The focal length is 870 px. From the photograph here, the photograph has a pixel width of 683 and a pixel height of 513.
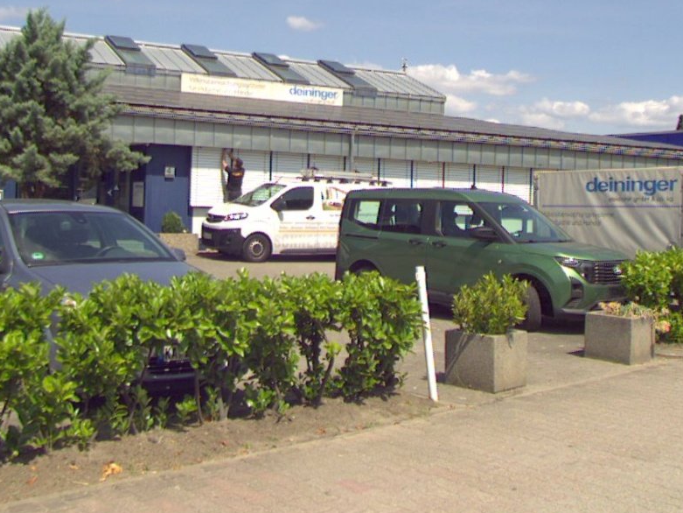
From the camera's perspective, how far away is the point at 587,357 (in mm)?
8967

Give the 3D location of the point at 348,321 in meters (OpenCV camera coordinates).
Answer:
(0.04, 0.43, 6.07)

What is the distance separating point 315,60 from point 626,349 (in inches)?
1109

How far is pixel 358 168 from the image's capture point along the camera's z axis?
72.5 ft

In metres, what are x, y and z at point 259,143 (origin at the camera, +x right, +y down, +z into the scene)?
(-2.15, -2.81, 22.26)

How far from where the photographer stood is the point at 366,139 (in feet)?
78.5

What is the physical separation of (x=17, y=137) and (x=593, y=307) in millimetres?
9433

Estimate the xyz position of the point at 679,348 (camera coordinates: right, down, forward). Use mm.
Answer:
(3555, 927, 9653)

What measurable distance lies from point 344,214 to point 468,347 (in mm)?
6120

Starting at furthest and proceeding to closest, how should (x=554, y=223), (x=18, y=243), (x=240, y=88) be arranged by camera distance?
(x=240, y=88)
(x=554, y=223)
(x=18, y=243)

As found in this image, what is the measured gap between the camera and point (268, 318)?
556 centimetres

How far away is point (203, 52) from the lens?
31336 millimetres

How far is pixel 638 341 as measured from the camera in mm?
8900

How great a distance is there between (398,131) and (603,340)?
1577cm

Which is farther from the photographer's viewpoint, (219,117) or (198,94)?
(198,94)

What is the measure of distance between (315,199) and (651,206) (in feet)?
28.0

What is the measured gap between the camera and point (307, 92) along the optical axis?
105 feet

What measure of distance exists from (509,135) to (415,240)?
1530 cm

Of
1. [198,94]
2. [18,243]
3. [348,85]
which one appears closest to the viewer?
[18,243]

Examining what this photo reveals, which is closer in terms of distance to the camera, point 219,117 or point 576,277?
point 576,277

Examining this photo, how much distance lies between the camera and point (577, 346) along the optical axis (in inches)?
378

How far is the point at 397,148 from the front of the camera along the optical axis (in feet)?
80.3

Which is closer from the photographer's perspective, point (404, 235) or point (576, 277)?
point (576, 277)
